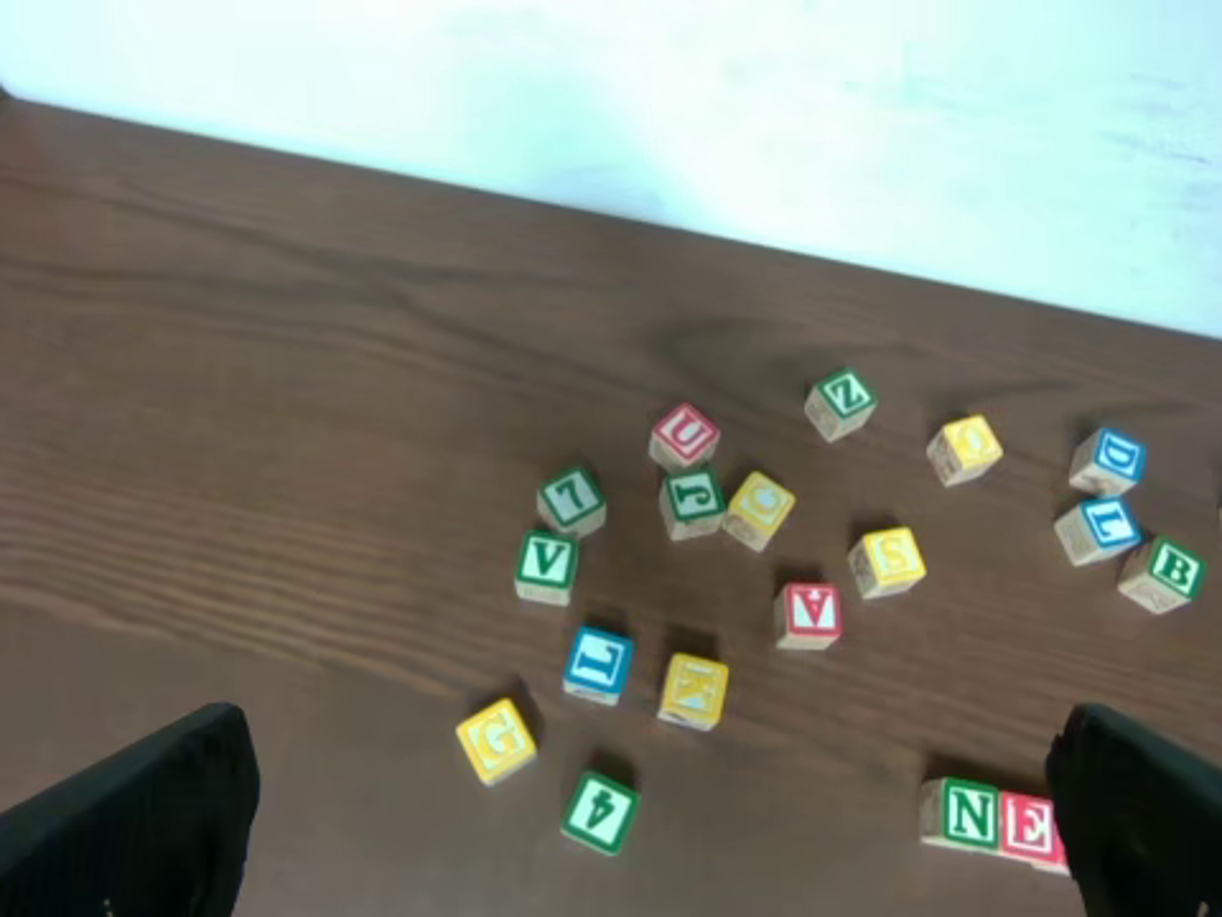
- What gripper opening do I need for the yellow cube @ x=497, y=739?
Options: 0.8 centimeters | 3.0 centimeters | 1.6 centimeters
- 3.0 centimeters
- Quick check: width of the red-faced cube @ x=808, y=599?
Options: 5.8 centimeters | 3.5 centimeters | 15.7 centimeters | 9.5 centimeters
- 3.5 centimeters
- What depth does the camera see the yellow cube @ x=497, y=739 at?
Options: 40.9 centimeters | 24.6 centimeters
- 40.9 centimeters
